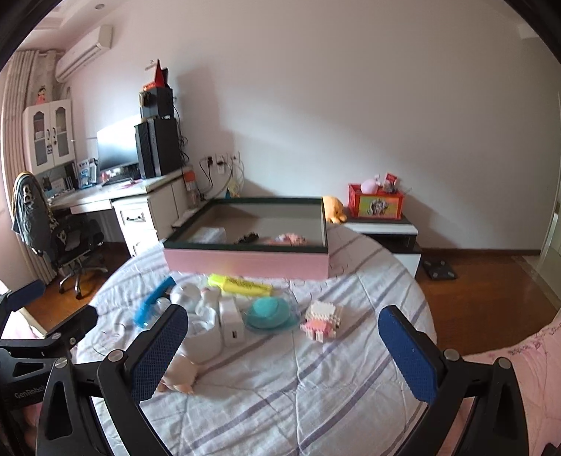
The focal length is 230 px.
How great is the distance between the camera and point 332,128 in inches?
51.59

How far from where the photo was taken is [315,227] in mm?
501

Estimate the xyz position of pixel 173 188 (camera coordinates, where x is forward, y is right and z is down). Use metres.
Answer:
(1.279, -0.654, -0.247)

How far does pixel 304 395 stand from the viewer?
0.555ft

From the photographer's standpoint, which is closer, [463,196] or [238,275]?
[238,275]

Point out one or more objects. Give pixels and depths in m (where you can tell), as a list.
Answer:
- teal dish (267,313): 0.248 m
- nightstand (389,233): 1.146 m
- pink quilt (537,363)

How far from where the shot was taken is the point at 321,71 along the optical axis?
1168 mm

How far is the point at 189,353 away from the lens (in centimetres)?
19.4

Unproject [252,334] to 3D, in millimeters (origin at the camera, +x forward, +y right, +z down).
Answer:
(245, -32, 124)

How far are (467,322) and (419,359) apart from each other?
57.03 inches

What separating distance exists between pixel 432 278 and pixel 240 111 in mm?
1707

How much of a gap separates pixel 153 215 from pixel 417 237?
5.866 ft

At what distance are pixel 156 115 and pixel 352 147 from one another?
122.3 centimetres

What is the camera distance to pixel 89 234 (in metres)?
1.31

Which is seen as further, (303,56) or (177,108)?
(177,108)

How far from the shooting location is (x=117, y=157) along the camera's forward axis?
1336 mm

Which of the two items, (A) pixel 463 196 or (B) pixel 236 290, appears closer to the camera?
(B) pixel 236 290

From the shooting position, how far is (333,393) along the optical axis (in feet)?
0.55
